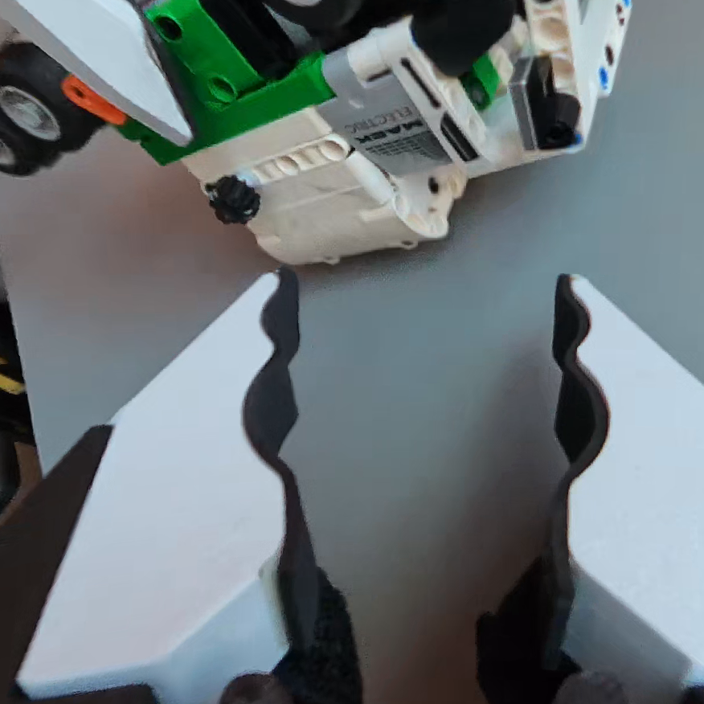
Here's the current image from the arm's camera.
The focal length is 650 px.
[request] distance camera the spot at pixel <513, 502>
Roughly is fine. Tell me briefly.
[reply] It's roughly 15 centimeters from the lens.
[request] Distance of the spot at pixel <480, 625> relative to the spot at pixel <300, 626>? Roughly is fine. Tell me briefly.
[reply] roughly 8 centimeters
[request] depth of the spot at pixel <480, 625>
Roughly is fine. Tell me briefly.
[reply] Approximately 15 centimeters.
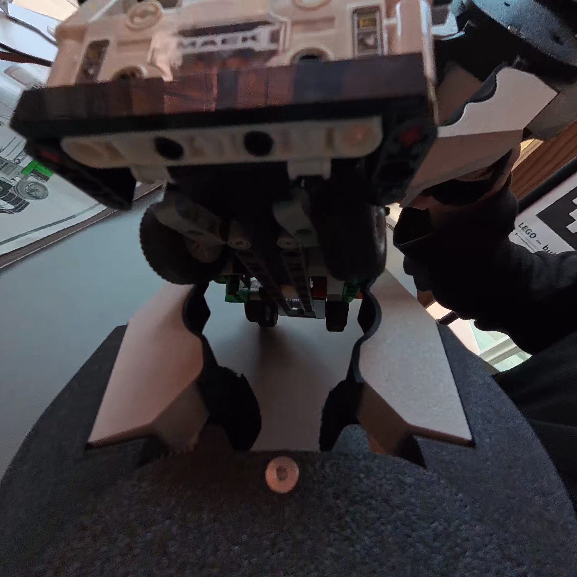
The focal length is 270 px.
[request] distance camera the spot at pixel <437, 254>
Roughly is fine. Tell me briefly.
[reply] It's roughly 26 centimeters from the lens.
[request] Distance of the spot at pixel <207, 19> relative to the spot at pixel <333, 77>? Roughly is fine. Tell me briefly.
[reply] roughly 3 centimeters
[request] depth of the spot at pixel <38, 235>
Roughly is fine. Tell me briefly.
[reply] Approximately 17 centimeters.
